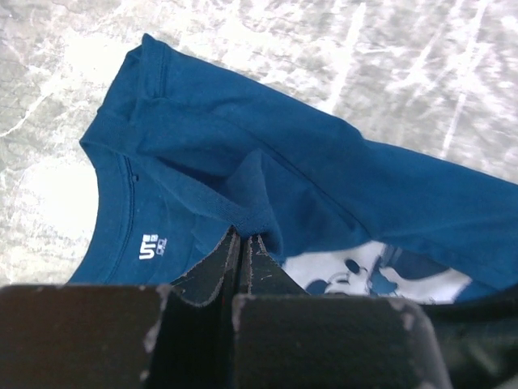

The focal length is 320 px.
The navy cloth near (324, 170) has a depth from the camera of 0.251 metres.
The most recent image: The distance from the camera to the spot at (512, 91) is 0.268 metres.
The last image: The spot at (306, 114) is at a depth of 0.239 metres.
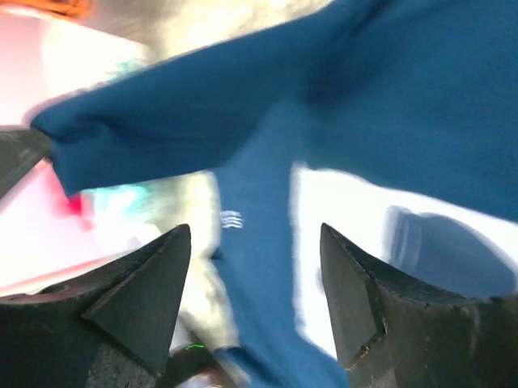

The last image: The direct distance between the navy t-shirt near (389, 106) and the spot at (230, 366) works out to 0.488 metres.
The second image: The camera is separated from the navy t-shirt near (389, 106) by 0.192 metres.
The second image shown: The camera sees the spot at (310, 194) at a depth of 0.267 metres.
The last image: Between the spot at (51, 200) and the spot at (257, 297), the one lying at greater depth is the spot at (51, 200).
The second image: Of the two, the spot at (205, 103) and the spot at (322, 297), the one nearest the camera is the spot at (205, 103).
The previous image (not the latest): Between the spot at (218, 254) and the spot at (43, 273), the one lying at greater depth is the spot at (43, 273).
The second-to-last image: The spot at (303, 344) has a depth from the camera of 0.030 metres.
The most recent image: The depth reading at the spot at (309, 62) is 0.200 metres.
